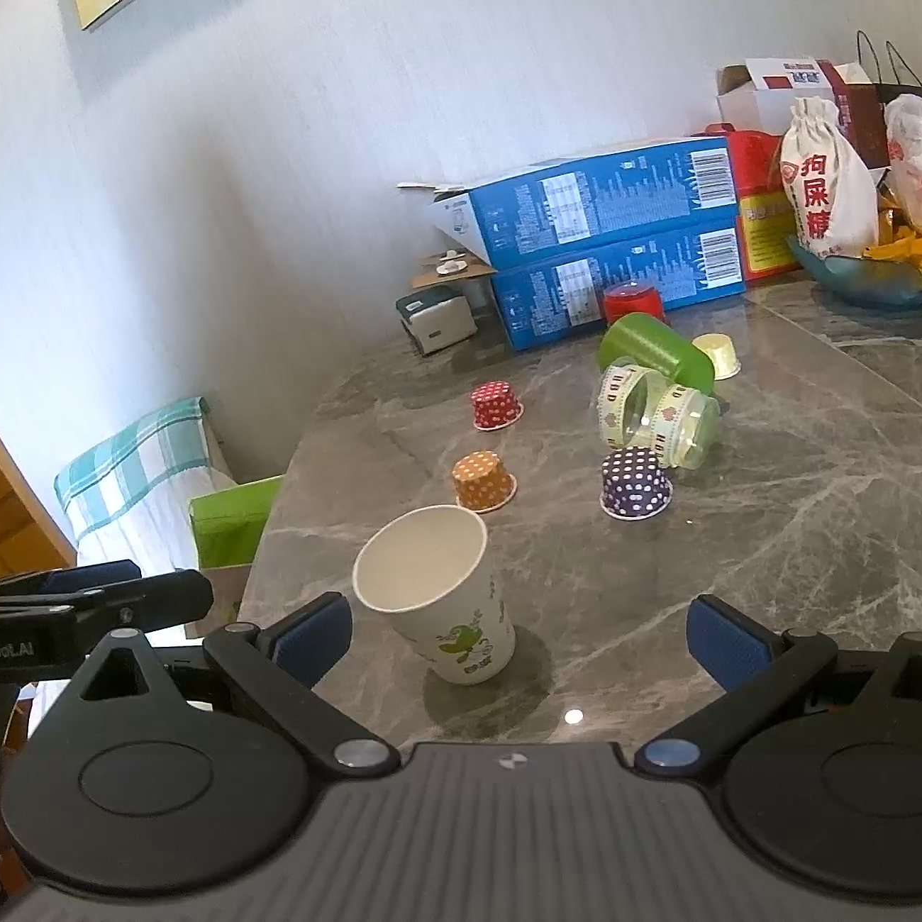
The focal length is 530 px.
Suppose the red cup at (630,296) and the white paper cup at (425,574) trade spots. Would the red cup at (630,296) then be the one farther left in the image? Yes
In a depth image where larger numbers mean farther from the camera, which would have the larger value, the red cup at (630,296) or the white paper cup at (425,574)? The red cup
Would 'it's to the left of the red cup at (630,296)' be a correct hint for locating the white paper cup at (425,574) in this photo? Yes
